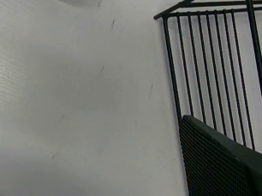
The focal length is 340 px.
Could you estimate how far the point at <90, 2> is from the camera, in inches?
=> 14 in.
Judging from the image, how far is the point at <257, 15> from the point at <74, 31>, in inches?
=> 10 in.
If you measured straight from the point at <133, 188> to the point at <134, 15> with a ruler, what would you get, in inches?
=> 8 in.
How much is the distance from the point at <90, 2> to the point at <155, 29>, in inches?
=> 3 in.
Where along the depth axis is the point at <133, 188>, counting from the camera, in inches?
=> 15 in.
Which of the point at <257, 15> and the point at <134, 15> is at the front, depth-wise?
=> The point at <134, 15>.
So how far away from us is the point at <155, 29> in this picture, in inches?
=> 15 in.
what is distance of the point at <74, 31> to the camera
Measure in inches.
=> 14 in.
